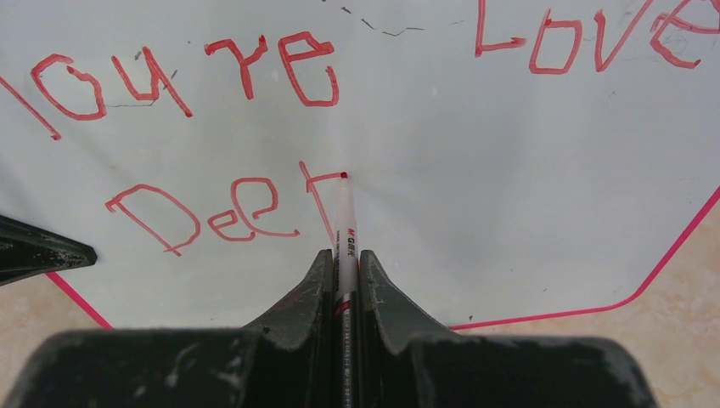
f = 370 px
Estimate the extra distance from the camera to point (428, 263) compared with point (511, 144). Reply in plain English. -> How much farther point (428, 263) is than point (511, 144) from the camera: 2.4 in.
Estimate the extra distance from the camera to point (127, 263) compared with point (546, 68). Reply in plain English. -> How much farther point (127, 263) is than point (546, 68) from the camera: 2.4 in.
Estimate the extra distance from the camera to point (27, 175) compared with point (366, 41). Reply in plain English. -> How much farther point (27, 175) is than point (366, 41) from the camera: 1.1 in.
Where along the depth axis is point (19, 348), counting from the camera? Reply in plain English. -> Point (19, 348) has a depth from the camera of 12.7 in.
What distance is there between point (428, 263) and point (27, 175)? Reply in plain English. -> The direct distance between point (428, 263) and point (27, 175) works out to 8.8 in.
